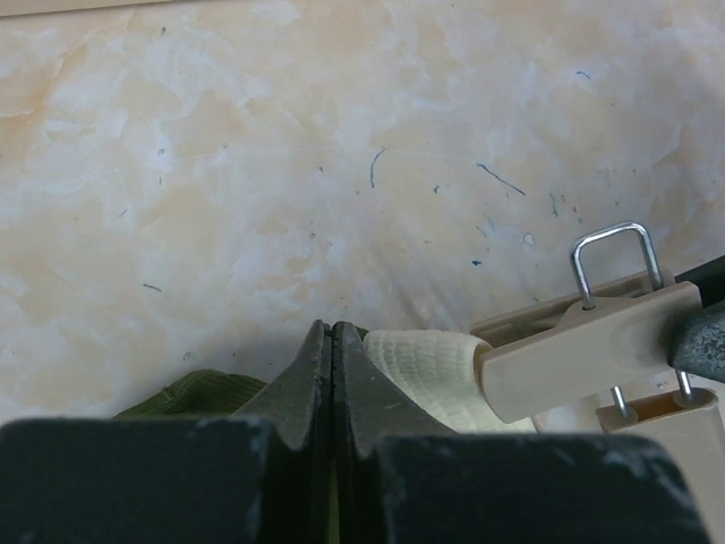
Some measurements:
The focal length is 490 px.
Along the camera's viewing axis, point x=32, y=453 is 3.1 centimeters out.
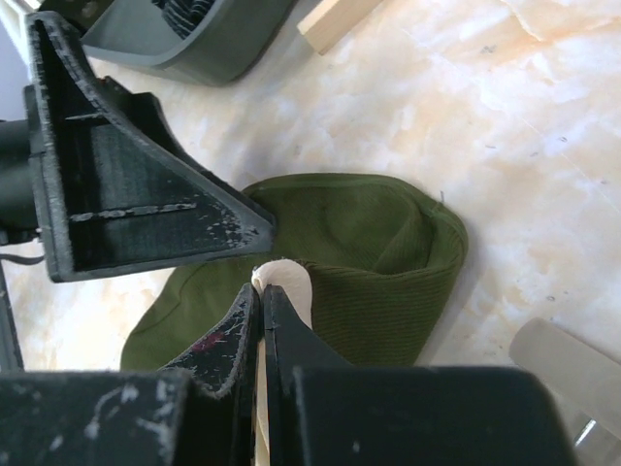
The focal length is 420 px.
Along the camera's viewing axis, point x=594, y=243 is 17.6 centimeters out.
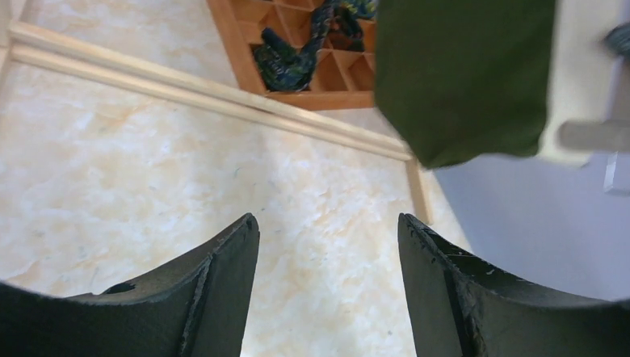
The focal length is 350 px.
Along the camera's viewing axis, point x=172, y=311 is 6.8 centimeters out.
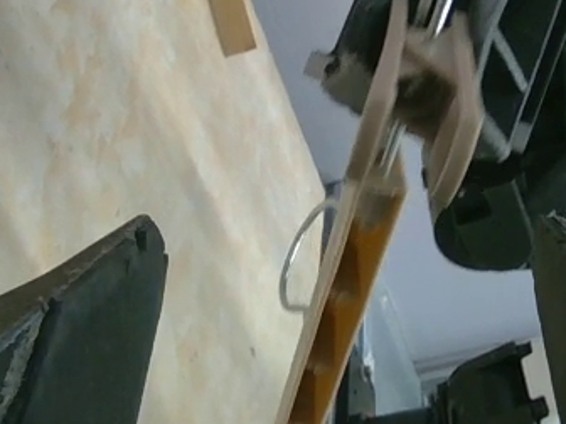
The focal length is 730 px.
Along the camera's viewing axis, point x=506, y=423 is 46.8 centimeters out.
